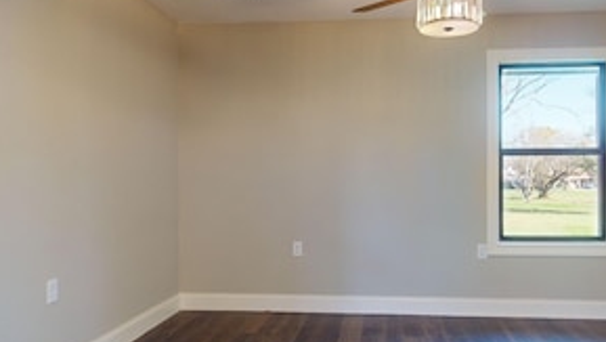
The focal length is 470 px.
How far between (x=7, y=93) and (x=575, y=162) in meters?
3.73

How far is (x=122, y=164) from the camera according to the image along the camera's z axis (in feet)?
10.6

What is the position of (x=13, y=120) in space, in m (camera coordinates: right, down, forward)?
(-1.29, -0.23, 2.30)

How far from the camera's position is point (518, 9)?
134 inches

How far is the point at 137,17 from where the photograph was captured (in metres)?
3.39

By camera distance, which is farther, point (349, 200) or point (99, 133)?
point (349, 200)

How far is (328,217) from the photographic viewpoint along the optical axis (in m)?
3.83

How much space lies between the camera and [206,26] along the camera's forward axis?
4.01 metres

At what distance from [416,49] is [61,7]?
2.41 meters

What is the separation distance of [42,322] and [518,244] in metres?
3.17

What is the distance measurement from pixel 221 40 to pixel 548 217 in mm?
3008

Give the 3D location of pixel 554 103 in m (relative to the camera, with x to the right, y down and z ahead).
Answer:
(2.03, -0.53, 3.59)

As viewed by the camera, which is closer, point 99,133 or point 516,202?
point 99,133

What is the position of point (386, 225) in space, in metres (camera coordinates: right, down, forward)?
(0.70, 0.44, 3.73)

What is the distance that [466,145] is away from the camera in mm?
3617

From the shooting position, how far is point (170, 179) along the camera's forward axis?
391 centimetres

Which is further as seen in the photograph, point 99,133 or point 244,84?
point 244,84

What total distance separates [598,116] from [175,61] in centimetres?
341

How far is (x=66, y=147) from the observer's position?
8.73 feet

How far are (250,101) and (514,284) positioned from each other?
256cm

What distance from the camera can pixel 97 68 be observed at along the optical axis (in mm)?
2950
